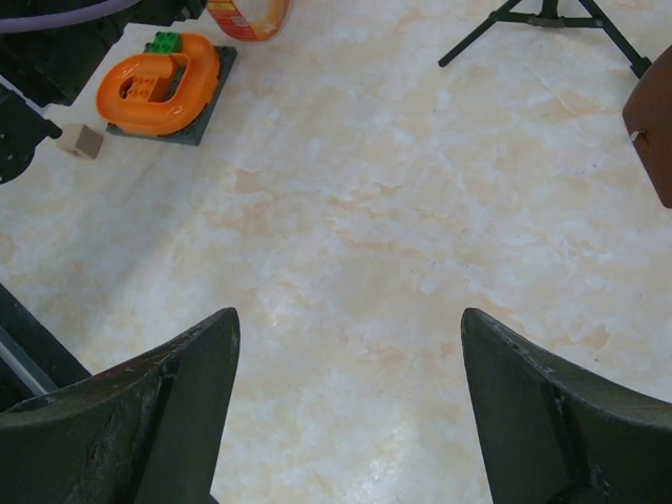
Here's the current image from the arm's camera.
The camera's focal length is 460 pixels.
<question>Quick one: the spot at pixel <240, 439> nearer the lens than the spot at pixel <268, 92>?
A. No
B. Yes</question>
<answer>B</answer>
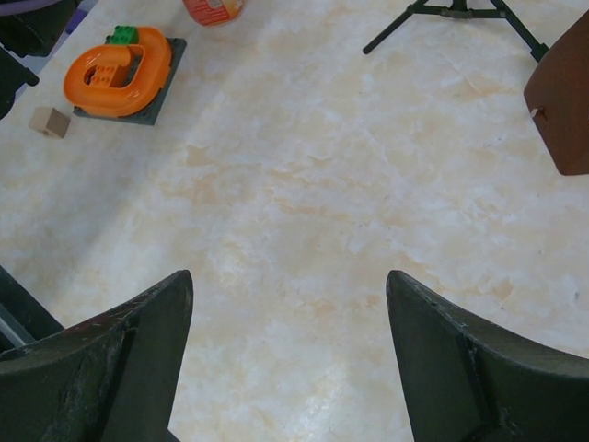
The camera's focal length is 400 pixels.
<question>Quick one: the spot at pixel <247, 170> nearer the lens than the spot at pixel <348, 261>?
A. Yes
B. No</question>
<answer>B</answer>
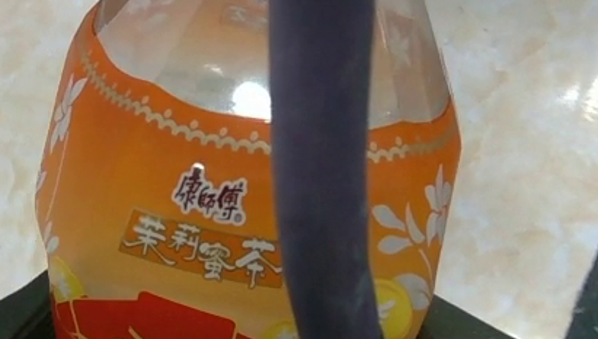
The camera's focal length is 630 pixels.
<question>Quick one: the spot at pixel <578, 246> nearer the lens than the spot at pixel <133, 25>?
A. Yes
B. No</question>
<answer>B</answer>
